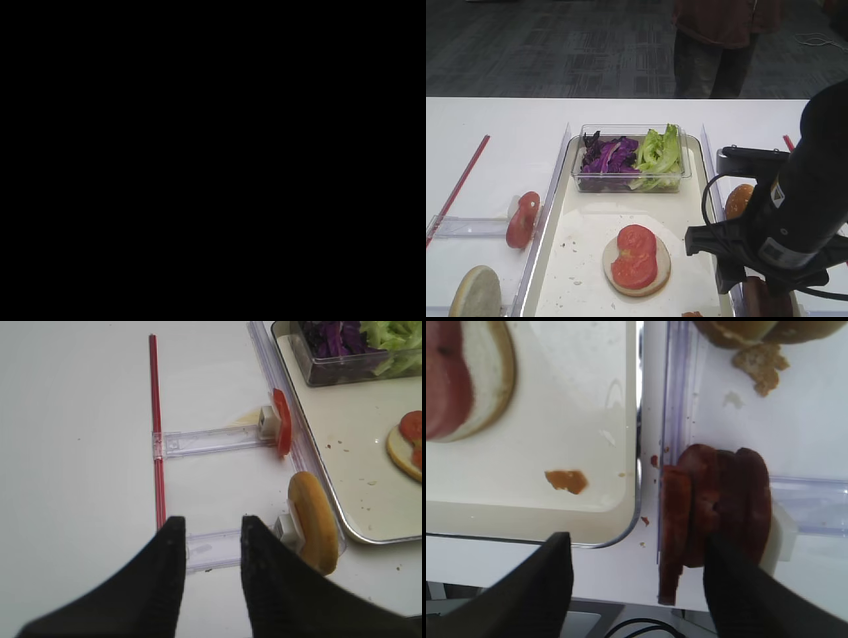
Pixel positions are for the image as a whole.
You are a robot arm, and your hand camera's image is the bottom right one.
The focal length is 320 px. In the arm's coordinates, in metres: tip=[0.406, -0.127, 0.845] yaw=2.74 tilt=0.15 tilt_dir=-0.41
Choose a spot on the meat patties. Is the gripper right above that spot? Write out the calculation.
Meat patties: at (714, 514)
Going straight down, the gripper lands at: (657, 476)
Offset right in the image ≈ 0.028 m
Offset up in the image ≈ 0.008 m (measured in the arm's xy plane; from this camera angle, the point appears below the landing spot)
Image right, in the arm's axes = (cos(yaw), sin(yaw)) = (cos(2.74), sin(2.74)) = (-0.920, 0.391)
Image up, in the arm's axes = (-sin(yaw), cos(yaw)) = (-0.391, -0.920)
Move = offset right × image right + offset up × image up = 0.028 × (-0.920, 0.391) + 0.008 × (-0.391, -0.920) = (-0.029, 0.004) m
Goal = tip + move = (0.406, -0.127) + (-0.029, 0.004) = (0.377, -0.123) m
Length of the move = √((-0.029)² + 0.004²) = 0.029 m
Lined up (within 0.02 m)? 0.029 ≥ 0.02, so no
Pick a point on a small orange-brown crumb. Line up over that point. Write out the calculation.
Small orange-brown crumb: at (566, 480)
Going straight down, the gripper lands at: (657, 476)
Offset right in the image ≈ -0.056 m
Offset up in the image ≈ -0.005 m
Image right, in the arm's axes = (cos(yaw), sin(yaw)) = (cos(2.74), sin(2.74)) = (-0.920, 0.391)
Image up, in the arm's axes = (-sin(yaw), cos(yaw)) = (-0.391, -0.920)
Move = offset right × image right + offset up × image up = -0.056 × (-0.920, 0.391) + (-0.005) × (-0.391, -0.920) = (0.053, -0.017) m
Goal = tip + move = (0.406, -0.127) + (0.053, -0.017) = (0.459, -0.144) m
Length of the move = √(0.053² + (-0.017)²) = 0.056 m
Lined up already (within 0.02 m)? 0.056 ≥ 0.02, so no
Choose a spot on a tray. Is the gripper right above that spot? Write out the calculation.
Tray: at (558, 512)
Going straight down, the gripper lands at: (657, 476)
Offset right in the image ≈ -0.062 m
Offset up in the image ≈ -0.028 m
Image right, in the arm's axes = (cos(yaw), sin(yaw)) = (cos(2.74), sin(2.74)) = (-0.920, 0.391)
Image up, in the arm's axes = (-sin(yaw), cos(yaw)) = (-0.391, -0.920)
Move = offset right × image right + offset up × image up = -0.062 × (-0.920, 0.391) + (-0.028) × (-0.391, -0.920) = (0.068, 0.002) m
Goal = tip + move = (0.406, -0.127) + (0.068, 0.002) = (0.474, -0.125) m
Length of the move = √(0.068² + 0.002²) = 0.068 m
Lined up (within 0.02 m)? 0.068 ≥ 0.02, so no
